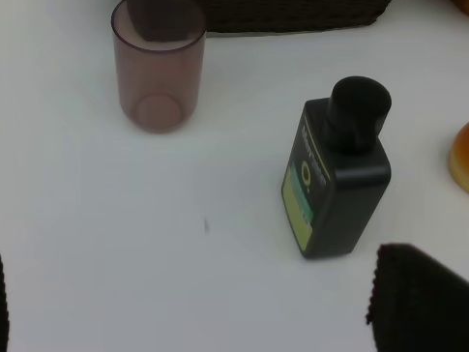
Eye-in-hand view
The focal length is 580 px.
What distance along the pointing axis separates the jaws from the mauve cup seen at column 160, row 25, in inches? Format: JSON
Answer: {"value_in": 13.0}
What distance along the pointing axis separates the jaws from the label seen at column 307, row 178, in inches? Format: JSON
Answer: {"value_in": 8.9}
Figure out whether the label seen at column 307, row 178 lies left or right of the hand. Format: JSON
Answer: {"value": "right"}
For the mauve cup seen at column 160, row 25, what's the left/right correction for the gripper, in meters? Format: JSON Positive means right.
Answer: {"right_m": -0.010}
